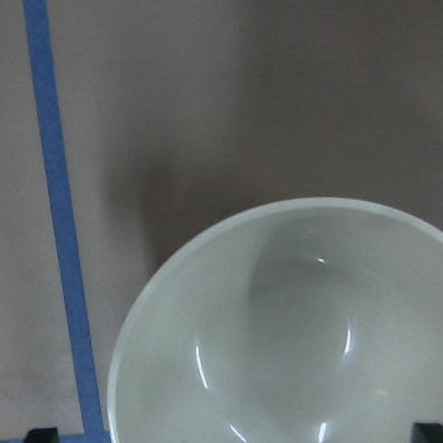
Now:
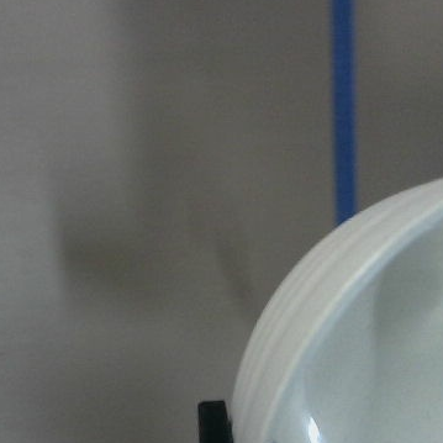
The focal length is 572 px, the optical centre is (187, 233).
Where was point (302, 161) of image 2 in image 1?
out of view
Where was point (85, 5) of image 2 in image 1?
out of view
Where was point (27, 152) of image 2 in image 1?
out of view
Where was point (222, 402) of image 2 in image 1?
on the gripper
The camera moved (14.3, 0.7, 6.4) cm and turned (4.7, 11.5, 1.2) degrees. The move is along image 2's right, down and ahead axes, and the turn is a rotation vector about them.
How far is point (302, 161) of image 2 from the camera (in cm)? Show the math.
Match in image 1: out of view, so can't triangulate
Depth ≈ 24.1 cm
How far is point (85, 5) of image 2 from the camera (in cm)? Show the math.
Match in image 1: out of view, so can't triangulate
Depth ≈ 21.4 cm
